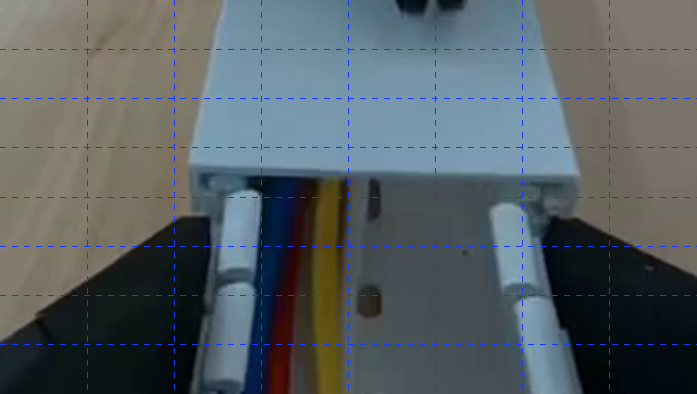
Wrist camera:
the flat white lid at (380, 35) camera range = 11.7cm.
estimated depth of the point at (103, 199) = 16.2cm.
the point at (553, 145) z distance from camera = 10.5cm.
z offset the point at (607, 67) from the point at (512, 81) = 8.1cm.
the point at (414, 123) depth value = 10.5cm.
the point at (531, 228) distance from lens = 10.6cm.
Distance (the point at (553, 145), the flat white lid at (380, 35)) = 3.0cm.
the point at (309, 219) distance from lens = 10.8cm.
